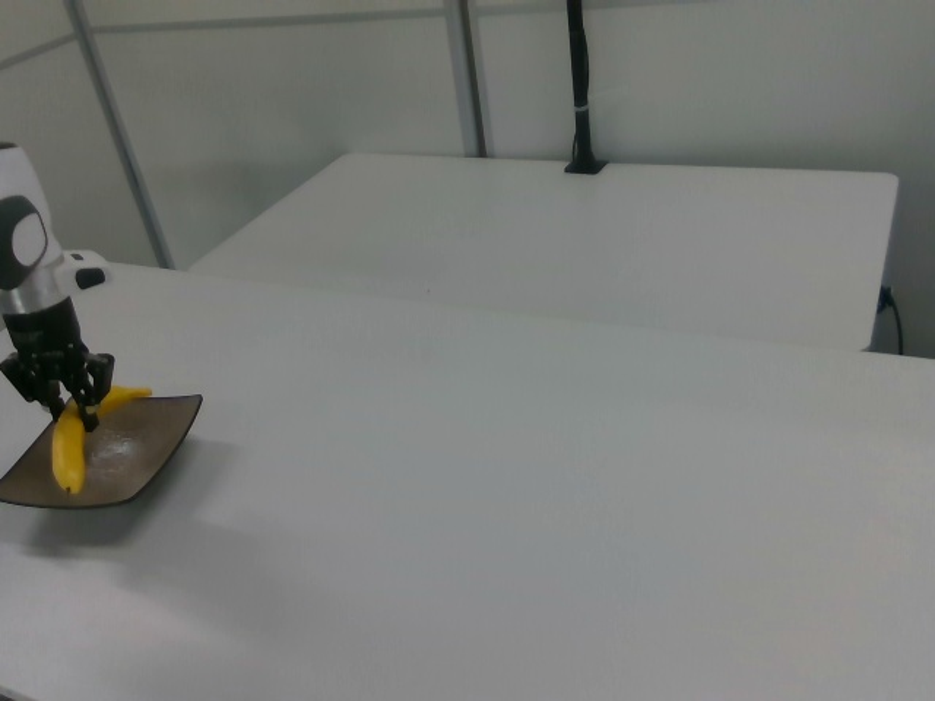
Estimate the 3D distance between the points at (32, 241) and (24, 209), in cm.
3.3
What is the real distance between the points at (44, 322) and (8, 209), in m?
0.163
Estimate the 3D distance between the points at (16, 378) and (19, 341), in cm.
8.2
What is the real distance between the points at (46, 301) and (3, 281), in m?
0.110
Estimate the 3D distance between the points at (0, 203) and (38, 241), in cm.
5.4
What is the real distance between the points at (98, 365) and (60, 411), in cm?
10.9
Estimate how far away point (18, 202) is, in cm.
91.1
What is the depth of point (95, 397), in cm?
107.3
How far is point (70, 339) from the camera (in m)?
1.035
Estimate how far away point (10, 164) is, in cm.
92.3
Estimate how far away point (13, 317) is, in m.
1.005
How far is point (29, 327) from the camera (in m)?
1.002
